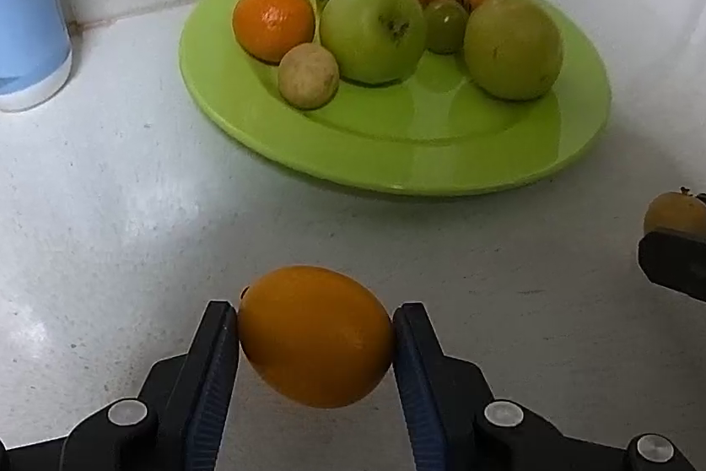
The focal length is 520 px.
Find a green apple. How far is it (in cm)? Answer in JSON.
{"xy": [374, 32], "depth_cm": 21.7}
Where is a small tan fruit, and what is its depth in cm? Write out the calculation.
Position in the image: (309, 74)
Edges: (284, 101), (331, 54)
Span in the image = √((331 - 284)² + (101 - 54)²) = 66 px
Actual span ≈ 2.9 cm
Distance from the camera = focal length · actual span / span in the image = 520 · 2.9 / 66 = 22.8 cm
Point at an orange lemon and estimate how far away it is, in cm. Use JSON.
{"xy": [317, 336], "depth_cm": 10.9}
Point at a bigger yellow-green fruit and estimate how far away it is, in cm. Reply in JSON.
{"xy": [513, 45], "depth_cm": 21.3}
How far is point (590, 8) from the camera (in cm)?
33.5
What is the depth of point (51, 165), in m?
0.217
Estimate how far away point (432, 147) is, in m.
0.206
